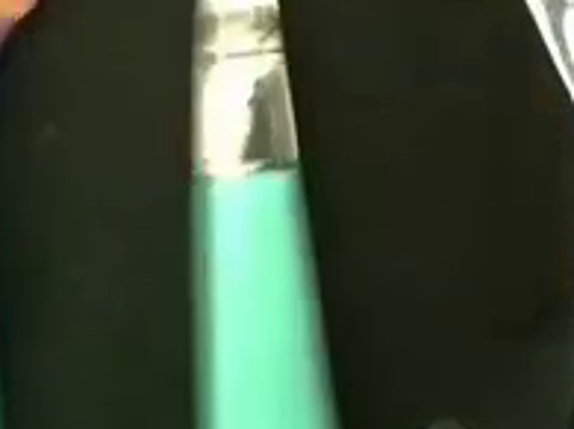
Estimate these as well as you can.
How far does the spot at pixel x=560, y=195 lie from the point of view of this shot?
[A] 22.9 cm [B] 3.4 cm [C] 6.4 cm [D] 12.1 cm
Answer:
D
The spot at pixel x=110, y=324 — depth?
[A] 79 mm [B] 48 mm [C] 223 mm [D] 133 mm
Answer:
D
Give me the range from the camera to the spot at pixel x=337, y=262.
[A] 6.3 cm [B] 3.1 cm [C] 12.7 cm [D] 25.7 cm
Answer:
C
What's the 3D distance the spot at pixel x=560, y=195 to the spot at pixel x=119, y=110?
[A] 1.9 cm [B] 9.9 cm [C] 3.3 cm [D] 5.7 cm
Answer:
D
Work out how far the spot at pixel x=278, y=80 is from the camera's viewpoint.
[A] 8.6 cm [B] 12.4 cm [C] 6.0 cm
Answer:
B
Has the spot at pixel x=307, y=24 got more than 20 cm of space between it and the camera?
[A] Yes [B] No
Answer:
B
